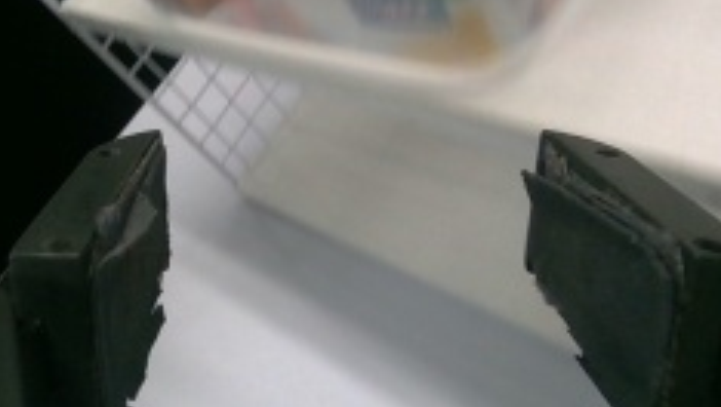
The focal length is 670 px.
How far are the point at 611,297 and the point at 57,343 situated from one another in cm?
6.5

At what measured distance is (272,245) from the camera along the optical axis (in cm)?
47.2

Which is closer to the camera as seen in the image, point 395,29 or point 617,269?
point 617,269

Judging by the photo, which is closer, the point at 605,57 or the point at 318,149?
the point at 605,57

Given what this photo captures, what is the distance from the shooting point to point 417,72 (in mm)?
199

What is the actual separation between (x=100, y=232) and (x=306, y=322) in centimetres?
36.1

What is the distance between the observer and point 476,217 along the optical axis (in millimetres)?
396

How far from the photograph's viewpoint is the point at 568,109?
0.568 ft

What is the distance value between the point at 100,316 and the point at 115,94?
1329 mm

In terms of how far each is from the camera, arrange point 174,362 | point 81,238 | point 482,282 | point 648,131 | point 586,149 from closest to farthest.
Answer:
point 81,238 < point 586,149 < point 648,131 < point 482,282 < point 174,362

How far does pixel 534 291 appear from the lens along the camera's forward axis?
360mm

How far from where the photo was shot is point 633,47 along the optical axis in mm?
174

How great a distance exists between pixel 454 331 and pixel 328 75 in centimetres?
20.2

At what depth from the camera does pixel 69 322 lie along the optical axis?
6.9 centimetres

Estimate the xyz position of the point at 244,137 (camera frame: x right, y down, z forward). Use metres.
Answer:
(-0.096, -0.055, 0.545)

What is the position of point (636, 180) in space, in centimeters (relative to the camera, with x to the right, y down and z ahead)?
(3.5, -0.3, 8.9)

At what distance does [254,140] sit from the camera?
0.538 m

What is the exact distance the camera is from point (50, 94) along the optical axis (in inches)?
47.31

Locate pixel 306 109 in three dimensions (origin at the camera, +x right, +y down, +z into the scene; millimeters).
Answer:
(-42, -73, 512)

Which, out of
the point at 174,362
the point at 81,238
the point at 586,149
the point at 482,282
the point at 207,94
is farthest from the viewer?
the point at 207,94

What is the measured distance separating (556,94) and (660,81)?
24mm

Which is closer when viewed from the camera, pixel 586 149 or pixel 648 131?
pixel 586 149

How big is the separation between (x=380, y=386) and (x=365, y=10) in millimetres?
253
